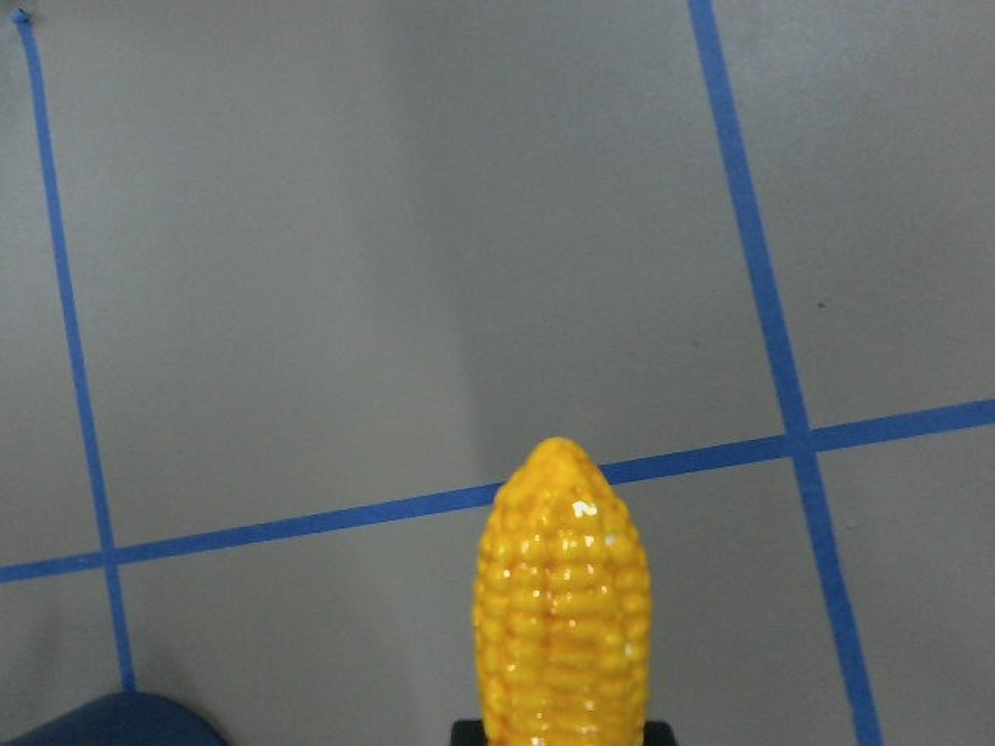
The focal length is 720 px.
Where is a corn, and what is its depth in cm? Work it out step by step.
Position in the image: (562, 589)
Endpoints: (474, 592), (649, 592)
Apparent span = 649 - 474 = 175 px
Actual span: about 3.5 cm
Depth = focal length * actual span / apparent span = 720 * 3.5 / 175 = 14.4 cm
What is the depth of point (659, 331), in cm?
33.3
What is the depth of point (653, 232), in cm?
33.4
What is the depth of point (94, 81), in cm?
44.2
